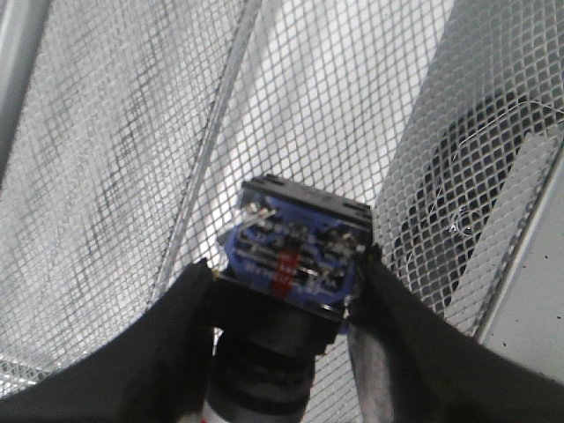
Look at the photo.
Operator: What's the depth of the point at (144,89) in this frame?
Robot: About 23.1 cm
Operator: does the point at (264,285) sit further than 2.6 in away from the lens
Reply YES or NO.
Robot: YES
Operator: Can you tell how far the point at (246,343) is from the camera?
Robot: About 10.9 cm
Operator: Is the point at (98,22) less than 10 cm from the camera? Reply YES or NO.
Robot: NO
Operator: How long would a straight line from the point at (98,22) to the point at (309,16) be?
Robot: About 11.0 cm
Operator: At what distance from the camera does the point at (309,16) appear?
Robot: About 22.3 cm
